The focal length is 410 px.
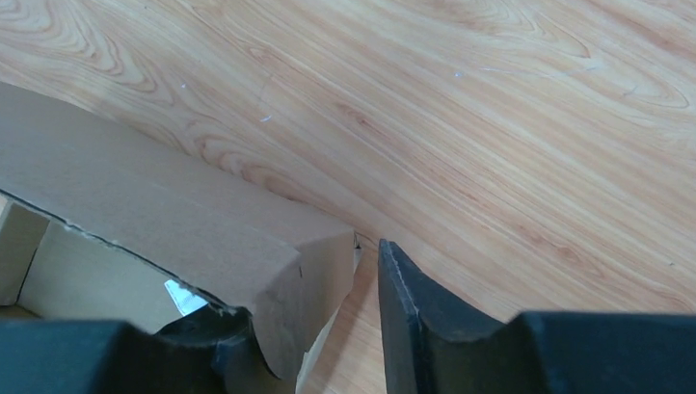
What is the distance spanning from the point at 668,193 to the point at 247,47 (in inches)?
10.88

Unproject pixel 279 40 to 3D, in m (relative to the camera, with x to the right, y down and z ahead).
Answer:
(-0.047, -0.105, 0.279)

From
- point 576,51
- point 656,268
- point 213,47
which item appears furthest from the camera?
point 213,47

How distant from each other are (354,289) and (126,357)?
22.1 cm

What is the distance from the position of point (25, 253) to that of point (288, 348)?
261 mm

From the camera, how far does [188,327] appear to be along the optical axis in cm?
7.5

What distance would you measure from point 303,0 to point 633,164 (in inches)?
9.18

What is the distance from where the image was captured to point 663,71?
0.251 metres

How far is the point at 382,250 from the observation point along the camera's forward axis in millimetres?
131

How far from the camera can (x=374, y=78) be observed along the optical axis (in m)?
0.268

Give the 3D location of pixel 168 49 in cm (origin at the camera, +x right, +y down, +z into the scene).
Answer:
(-12.6, -10.3, 28.6)

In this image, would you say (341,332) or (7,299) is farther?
(7,299)

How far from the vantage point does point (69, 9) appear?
0.299 meters

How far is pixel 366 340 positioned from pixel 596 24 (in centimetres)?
24.2

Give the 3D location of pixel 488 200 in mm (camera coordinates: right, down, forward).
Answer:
(84, 2, 250)

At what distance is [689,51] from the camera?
252 mm

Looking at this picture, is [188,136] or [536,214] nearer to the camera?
[536,214]

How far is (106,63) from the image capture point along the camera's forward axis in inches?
11.39

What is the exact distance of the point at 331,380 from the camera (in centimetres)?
24.3

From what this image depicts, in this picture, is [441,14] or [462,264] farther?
[441,14]

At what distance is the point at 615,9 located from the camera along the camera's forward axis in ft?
0.853

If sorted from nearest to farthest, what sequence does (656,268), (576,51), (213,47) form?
(656,268) → (576,51) → (213,47)

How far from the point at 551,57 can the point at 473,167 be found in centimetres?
8.6
